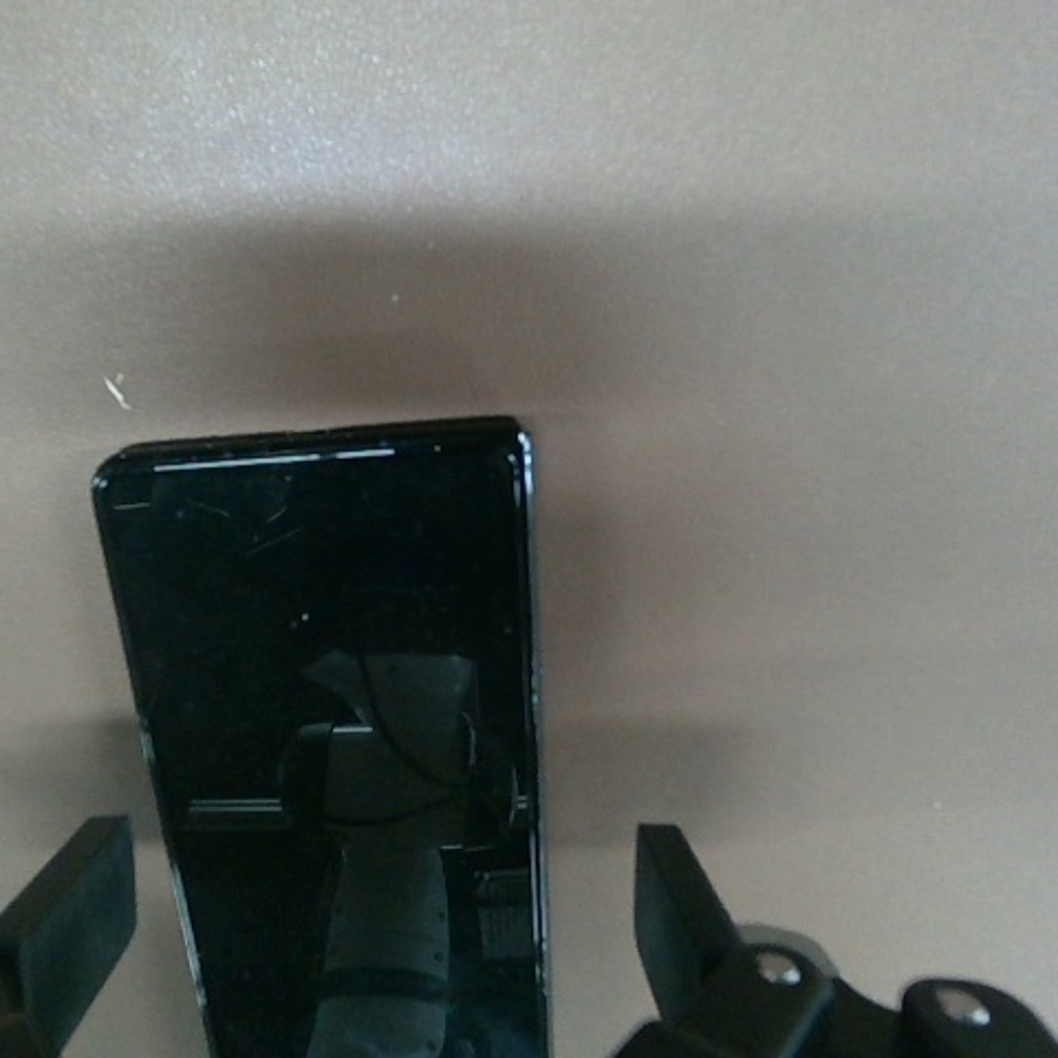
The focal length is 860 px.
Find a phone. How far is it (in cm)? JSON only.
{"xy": [322, 589], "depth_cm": 13.7}
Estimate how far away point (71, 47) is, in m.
0.122
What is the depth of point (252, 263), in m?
0.133
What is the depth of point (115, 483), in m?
0.131
